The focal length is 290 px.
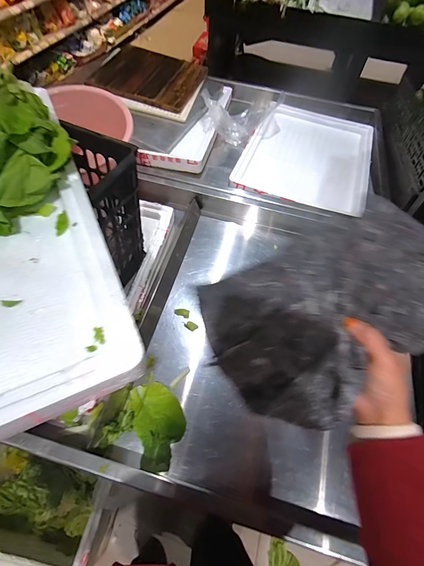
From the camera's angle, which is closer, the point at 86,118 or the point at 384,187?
the point at 86,118

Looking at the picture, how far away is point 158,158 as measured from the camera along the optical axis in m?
1.077

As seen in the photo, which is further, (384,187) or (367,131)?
(367,131)

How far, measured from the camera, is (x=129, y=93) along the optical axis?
3.903 feet

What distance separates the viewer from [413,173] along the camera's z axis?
0.919 m

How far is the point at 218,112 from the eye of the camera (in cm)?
115.3

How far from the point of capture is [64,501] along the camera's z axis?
1032mm

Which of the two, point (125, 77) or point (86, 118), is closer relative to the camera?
point (86, 118)

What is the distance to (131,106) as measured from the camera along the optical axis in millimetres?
1166

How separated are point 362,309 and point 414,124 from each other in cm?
109.2

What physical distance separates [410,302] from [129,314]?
27.1cm

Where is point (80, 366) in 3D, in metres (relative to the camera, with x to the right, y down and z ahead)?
(-0.125, 0.080, 0.278)

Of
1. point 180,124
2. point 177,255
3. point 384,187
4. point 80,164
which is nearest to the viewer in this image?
point 80,164

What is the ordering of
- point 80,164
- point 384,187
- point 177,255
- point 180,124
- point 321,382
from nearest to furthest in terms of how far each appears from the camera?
point 321,382, point 80,164, point 177,255, point 384,187, point 180,124

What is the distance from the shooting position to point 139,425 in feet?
1.981

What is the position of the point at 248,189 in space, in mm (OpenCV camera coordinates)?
(125, -320, 1002)

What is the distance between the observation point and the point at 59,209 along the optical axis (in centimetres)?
41.4

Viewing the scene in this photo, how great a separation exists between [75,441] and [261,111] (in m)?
1.388

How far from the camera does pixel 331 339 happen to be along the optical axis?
0.298 m

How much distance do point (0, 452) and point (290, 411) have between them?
1.199 m

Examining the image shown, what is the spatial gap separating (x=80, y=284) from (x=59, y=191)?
0.563 ft

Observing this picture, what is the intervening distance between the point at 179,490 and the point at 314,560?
657 mm

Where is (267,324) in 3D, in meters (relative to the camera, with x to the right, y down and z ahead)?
(0.059, 0.044, 0.309)
